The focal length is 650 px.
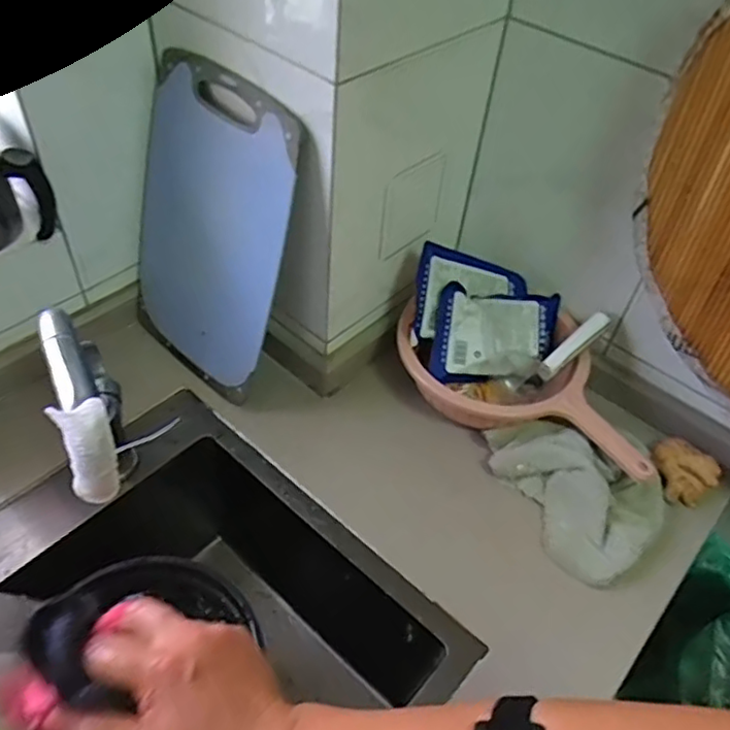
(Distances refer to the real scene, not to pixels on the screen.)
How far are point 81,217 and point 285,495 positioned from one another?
1.273 feet

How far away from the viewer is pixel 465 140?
73.6 cm

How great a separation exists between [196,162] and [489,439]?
43.7 centimetres

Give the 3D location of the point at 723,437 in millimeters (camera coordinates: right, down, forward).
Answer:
(410, 83, 743)

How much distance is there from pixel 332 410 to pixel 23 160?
16.27 inches

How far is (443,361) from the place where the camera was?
74.2cm

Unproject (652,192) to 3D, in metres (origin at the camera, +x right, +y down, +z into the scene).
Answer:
(0.270, -0.162, 0.611)

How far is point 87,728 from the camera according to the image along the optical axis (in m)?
0.34

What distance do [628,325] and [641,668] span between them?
40.8cm

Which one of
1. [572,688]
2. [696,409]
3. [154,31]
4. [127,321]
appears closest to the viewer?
[572,688]

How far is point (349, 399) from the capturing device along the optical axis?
2.589 feet

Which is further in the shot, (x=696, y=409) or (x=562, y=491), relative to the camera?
(x=696, y=409)

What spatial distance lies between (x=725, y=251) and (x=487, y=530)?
1.166 ft

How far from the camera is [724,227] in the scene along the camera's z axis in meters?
0.57

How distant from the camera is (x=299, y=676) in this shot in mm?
758

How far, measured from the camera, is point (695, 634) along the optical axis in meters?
0.74

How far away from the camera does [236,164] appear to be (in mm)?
637

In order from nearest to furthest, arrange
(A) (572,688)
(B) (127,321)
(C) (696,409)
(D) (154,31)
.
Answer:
(A) (572,688) → (D) (154,31) → (C) (696,409) → (B) (127,321)

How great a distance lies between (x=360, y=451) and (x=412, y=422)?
0.07 metres

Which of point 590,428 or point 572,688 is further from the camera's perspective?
point 590,428

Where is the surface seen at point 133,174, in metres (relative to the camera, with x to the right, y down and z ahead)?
(-0.263, -0.216, 0.737)

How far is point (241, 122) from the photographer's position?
24.21 inches

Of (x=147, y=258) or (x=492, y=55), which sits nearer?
(x=492, y=55)
